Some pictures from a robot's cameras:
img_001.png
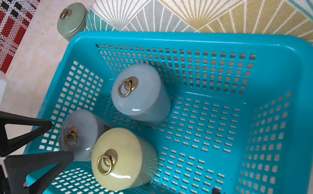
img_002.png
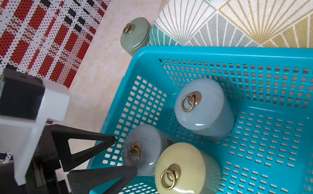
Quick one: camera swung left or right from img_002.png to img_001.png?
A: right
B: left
A

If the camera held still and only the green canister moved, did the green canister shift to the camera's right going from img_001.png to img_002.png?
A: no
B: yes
B

